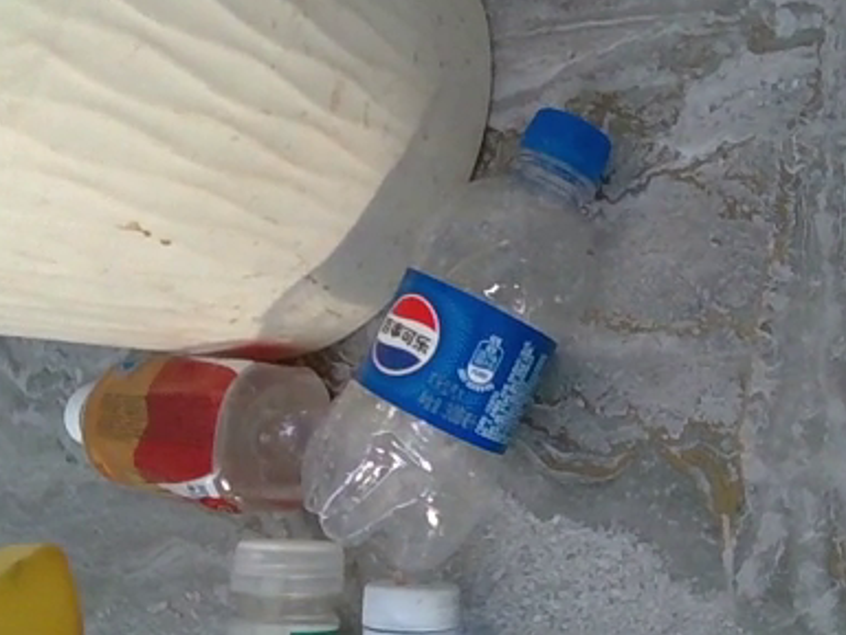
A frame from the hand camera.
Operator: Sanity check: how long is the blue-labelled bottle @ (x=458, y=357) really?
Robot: 152 mm
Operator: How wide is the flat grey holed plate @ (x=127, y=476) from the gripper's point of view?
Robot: not visible
